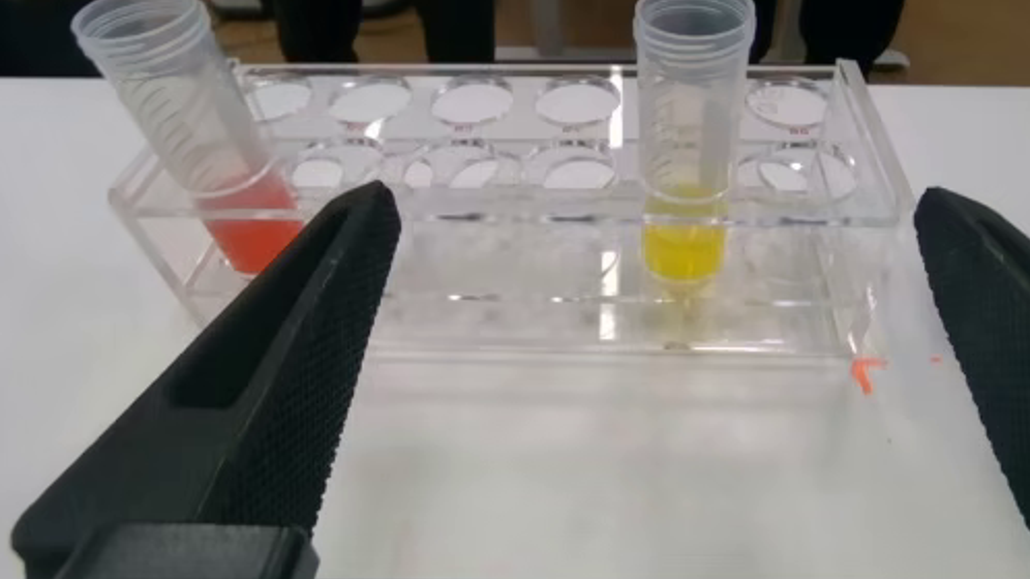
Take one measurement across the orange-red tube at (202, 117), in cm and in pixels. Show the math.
Real size ≈ 3.0 cm
Edge pixels: (155, 151), (241, 91)
Apparent size = √((241 − 155)² + (151 − 91)²) = 105 px
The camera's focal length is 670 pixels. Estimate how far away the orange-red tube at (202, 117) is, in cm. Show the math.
Depth = focal length × real size / apparent size = 670 × 3.0 / 105 = 19.1 cm
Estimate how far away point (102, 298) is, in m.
0.27
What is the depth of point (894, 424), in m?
0.22
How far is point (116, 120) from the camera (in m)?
0.35
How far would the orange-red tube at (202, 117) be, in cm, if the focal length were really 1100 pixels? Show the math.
Depth = focal length × real size / apparent size = 1100 × 3.0 / 105 = 31.4 cm
